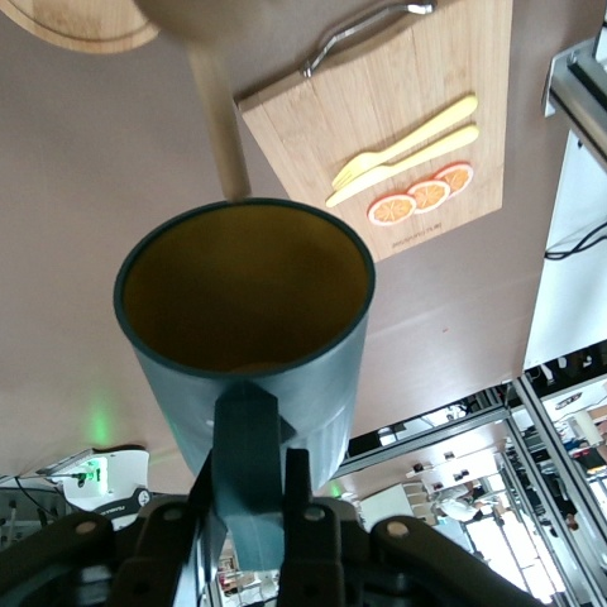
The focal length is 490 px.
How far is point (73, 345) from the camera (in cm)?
68.9
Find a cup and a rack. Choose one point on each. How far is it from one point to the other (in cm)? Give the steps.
Cup: pixel (245, 323), depth ≈ 22.1 cm
Rack: pixel (81, 19), depth ≈ 32.7 cm
Offset across the image ≈ 23.4 cm
Depth offset = 32.7 - 22.1 = 10.6 cm
Straight-line distance = √(offset across the image² + depth offset²) = √(23.4² + 10.6²) = 25.7 cm
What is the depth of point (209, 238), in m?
0.191
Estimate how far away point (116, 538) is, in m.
0.114
